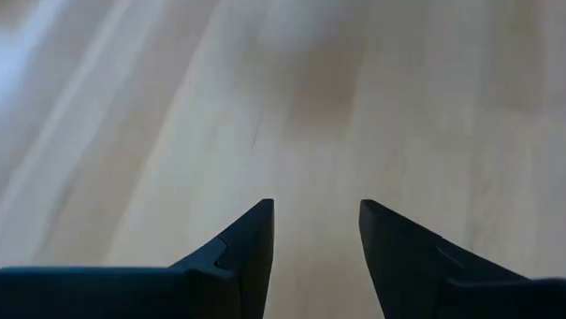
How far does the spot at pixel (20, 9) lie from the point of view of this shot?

About 281 mm

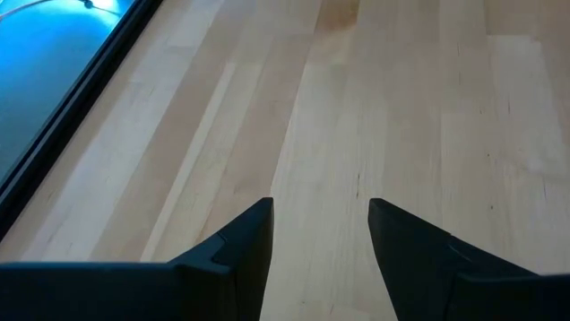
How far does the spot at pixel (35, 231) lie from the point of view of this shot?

About 269 mm

